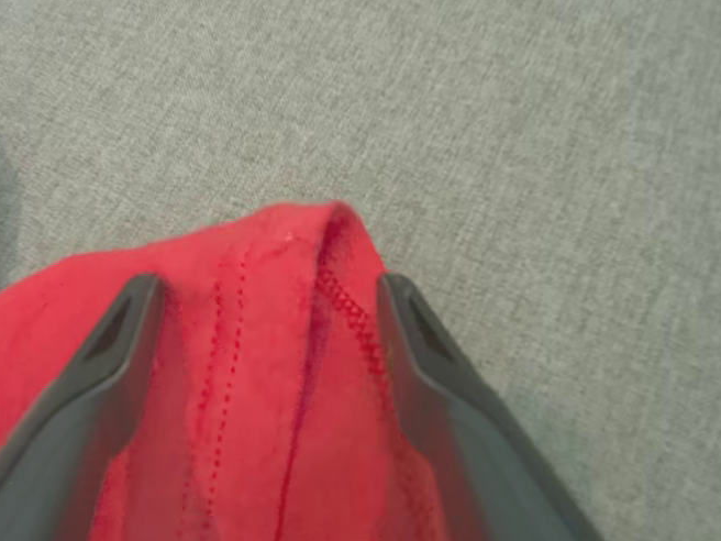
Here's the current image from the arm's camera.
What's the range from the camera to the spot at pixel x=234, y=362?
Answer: 0.097 m
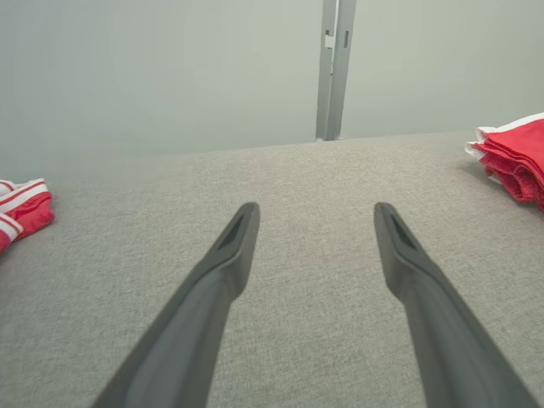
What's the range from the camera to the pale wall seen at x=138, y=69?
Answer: 0.606 m
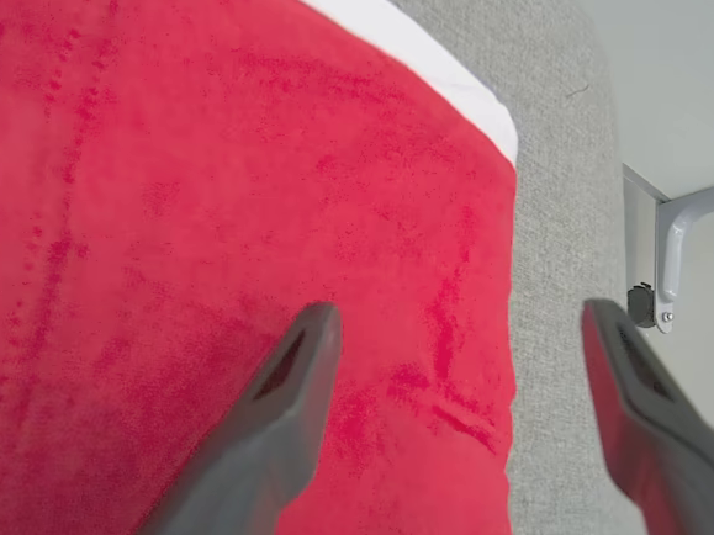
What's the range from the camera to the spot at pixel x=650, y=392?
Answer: 0.080 m
